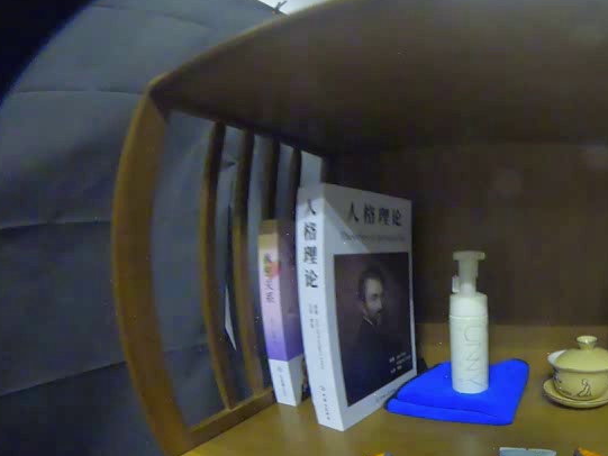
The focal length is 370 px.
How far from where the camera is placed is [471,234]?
1.505 feet

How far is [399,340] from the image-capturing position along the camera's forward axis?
409 mm

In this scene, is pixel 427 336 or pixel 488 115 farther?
pixel 427 336

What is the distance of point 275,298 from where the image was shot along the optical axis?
0.411 meters

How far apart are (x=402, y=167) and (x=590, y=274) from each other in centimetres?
31.9

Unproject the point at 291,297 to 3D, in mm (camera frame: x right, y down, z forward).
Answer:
(-16, 87, 419)

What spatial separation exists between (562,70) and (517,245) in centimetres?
28.0

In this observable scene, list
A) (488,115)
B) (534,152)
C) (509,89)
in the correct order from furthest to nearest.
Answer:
(534,152) > (488,115) > (509,89)

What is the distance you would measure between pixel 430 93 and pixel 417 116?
0.062 meters

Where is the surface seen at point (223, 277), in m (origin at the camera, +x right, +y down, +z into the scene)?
(-0.090, 0.055, 0.392)

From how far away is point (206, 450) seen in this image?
298 mm

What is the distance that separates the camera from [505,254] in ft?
1.406

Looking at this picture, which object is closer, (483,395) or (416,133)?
(483,395)

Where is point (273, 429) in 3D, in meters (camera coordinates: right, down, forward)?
(-0.053, 0.229, 0.337)

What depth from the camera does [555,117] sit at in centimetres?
32.9

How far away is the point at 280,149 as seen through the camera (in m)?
0.482

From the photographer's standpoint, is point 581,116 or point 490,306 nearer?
point 581,116

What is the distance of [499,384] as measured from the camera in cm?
33.0

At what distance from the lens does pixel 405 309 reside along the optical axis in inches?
16.76

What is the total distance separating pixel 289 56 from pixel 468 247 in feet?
1.185

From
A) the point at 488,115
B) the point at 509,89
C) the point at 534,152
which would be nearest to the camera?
the point at 509,89

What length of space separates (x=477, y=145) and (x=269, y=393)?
1.514 feet

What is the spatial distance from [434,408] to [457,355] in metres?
0.077
